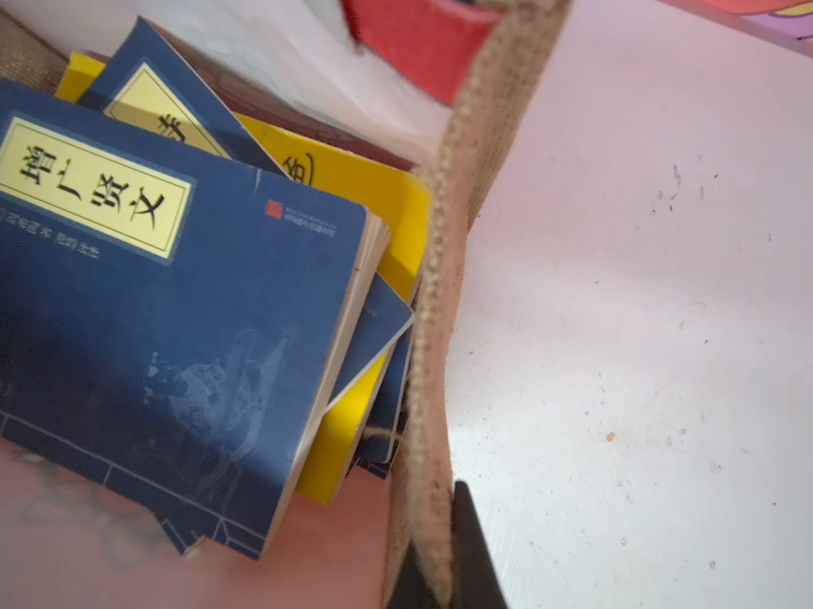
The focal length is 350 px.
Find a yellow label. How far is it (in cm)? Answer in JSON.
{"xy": [108, 193], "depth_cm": 14.7}
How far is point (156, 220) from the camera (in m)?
0.145
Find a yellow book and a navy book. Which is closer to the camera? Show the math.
Yellow book: at (318, 165), depth: about 17.3 cm
Navy book: at (164, 285), depth: about 14.5 cm
Comparison: 14.5 < 17.3
Answer: navy book
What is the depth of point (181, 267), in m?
0.144
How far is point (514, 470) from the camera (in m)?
0.284
